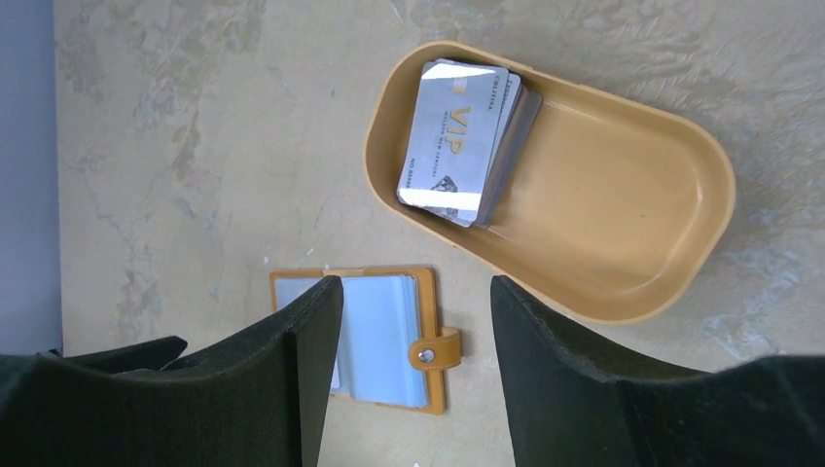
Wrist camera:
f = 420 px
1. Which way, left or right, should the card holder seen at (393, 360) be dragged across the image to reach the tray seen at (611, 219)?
Right.
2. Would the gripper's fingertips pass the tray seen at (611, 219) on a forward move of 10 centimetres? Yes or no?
Yes.
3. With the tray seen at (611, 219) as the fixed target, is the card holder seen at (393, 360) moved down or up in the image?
Up.
